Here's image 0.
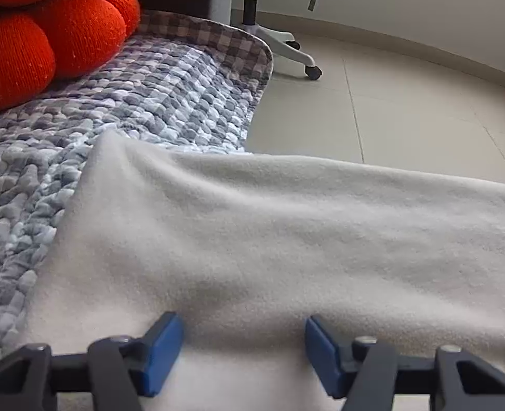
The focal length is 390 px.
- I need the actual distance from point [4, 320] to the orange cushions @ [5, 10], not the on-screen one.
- 35.8 cm.
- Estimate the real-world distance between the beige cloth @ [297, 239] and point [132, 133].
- 21.7 cm.
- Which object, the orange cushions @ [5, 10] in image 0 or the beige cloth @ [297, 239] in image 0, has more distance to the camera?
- The orange cushions.
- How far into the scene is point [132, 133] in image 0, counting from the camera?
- 34.7 cm.
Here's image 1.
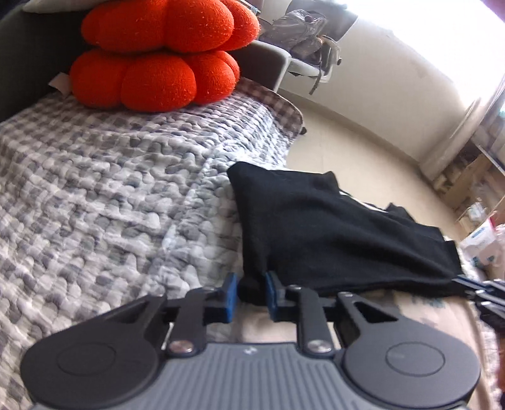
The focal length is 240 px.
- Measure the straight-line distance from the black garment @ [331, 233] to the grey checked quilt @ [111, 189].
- 23.4 cm.
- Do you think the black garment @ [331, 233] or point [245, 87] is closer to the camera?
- The black garment @ [331, 233].
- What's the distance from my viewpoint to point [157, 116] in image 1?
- 34.5 cm.
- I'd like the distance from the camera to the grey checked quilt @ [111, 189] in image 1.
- 22.2 cm.
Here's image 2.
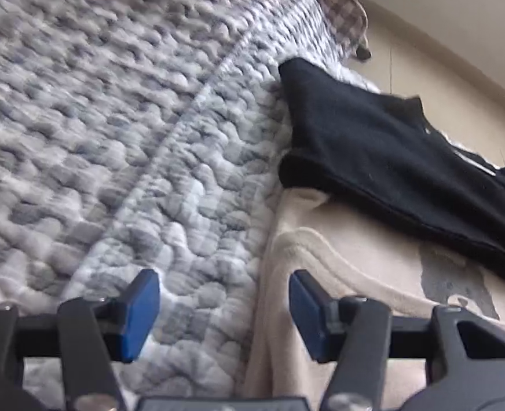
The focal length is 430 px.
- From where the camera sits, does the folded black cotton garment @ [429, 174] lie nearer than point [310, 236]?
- No.
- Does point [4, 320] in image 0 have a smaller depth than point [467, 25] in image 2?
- Yes.
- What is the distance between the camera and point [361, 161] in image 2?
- 27.6 cm.
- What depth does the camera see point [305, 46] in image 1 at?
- 107.9 cm.
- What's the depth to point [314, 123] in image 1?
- 172.9 cm.
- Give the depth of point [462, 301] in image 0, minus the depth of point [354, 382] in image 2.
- 11.2 cm.
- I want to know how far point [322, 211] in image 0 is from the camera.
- 21.7 cm.
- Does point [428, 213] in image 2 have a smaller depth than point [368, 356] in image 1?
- No.
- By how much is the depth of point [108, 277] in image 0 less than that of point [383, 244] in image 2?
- 9.8 cm.
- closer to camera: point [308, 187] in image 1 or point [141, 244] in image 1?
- Point [141, 244] in image 1.
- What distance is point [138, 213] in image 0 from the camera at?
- 18.8 cm.
